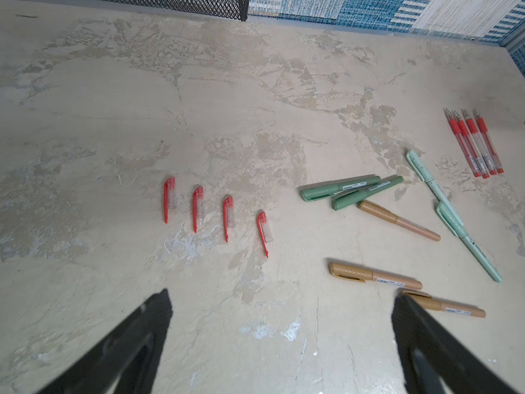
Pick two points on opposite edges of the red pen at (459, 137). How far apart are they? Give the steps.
Real span ≈ 14.0 cm
Edge pixels: (446, 109), (478, 176)
Apparent span = √((478 − 446)² + (176 − 109)²) = 74 px
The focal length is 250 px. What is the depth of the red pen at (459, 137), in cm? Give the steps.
Depth = focal length × real span / apparent span = 250 × 14.0 / 74 = 47.3 cm
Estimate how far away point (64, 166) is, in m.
0.281
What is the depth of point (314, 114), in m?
0.408
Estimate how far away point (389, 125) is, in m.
0.444
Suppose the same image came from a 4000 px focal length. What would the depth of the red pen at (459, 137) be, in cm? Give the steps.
Depth = focal length × real span / apparent span = 4000 × 14.0 / 74 = 756.8 cm
